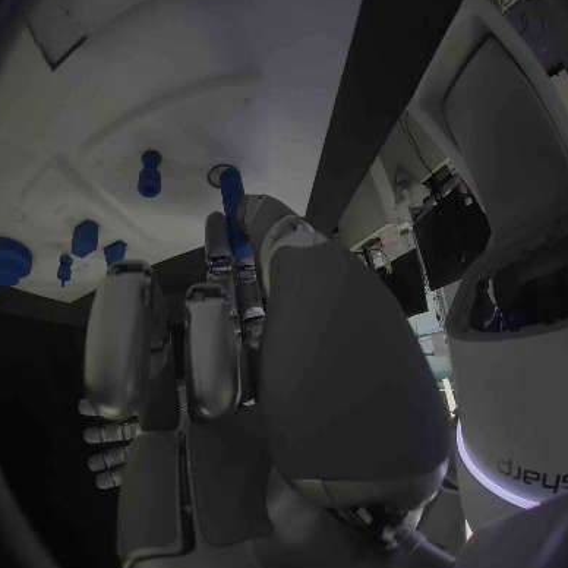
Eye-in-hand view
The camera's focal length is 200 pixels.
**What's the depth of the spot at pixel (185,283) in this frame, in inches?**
12.2

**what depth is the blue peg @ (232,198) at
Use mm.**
138

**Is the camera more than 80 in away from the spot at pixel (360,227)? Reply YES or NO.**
NO

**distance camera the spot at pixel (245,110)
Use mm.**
95

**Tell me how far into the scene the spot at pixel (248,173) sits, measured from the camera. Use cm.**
14.2

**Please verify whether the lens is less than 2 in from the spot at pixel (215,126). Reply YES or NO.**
NO

